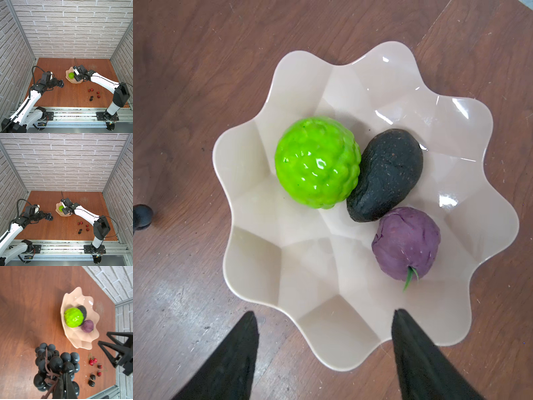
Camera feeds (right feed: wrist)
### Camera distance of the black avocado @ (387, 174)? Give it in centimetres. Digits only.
19.7

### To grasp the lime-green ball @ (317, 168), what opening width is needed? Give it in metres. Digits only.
0.070

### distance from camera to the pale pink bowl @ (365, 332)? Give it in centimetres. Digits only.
18.5

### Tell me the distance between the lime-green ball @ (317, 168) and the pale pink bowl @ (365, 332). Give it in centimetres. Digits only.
13.2

